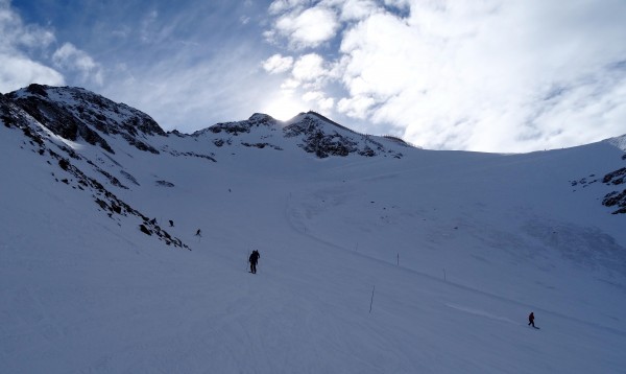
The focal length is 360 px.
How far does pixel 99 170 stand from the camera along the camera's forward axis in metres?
35.6

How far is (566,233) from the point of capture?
34.3 metres

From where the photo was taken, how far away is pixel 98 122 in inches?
2616

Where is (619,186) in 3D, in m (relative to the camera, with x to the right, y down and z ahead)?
(34.27, -0.06, 40.22)

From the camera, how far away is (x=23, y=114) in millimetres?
28500

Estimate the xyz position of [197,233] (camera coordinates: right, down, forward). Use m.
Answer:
(-8.39, 3.38, 26.16)

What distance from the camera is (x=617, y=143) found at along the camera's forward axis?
54.5 metres

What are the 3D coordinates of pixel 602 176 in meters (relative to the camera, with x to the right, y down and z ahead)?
(36.25, -1.37, 45.00)

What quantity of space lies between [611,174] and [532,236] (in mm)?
18728

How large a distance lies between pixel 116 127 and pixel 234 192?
35.3m

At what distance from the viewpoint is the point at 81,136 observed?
48.3m

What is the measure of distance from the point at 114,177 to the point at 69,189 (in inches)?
985

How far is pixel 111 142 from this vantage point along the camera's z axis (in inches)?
2304

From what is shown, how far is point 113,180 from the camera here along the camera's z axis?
36.5m

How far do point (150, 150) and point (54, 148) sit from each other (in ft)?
147

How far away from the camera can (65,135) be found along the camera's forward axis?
4462cm

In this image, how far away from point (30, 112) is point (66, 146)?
44.5 ft
